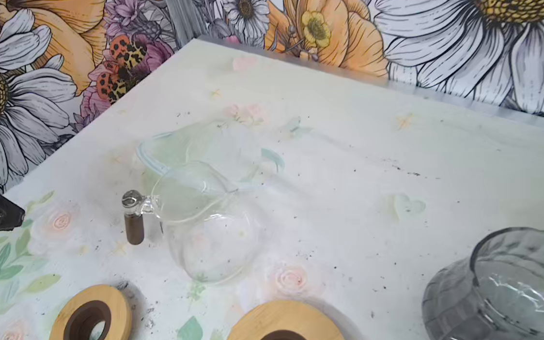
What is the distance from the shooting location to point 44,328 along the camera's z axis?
1.194 feet

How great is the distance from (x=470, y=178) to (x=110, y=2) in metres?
0.704

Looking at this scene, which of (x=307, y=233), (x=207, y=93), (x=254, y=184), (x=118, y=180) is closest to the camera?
(x=307, y=233)

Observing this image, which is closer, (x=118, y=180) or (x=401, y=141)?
(x=401, y=141)

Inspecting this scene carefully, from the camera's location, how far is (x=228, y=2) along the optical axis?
71.3 centimetres

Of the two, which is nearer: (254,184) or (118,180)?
(254,184)

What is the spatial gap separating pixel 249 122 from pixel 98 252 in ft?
0.988

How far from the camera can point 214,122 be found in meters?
0.567

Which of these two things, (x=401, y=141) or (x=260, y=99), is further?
(x=260, y=99)

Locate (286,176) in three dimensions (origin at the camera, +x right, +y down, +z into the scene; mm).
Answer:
(16, 10, 461)

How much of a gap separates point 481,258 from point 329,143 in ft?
0.841

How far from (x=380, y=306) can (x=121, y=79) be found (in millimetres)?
695

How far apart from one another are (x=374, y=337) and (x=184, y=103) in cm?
48.9

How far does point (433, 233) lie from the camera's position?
373 millimetres

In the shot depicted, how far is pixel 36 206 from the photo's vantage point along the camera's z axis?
51.3cm

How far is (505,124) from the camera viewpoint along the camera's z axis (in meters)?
0.457

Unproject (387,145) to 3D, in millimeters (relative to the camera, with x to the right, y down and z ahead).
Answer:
(149, -27, 466)

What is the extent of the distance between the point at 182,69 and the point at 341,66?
325mm

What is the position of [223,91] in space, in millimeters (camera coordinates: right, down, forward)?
(-97, -134, 622)

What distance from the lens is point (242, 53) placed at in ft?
2.281

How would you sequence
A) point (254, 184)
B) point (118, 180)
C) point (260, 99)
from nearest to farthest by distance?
1. point (254, 184)
2. point (118, 180)
3. point (260, 99)

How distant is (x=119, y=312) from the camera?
13.15 inches

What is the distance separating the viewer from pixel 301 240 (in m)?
0.391
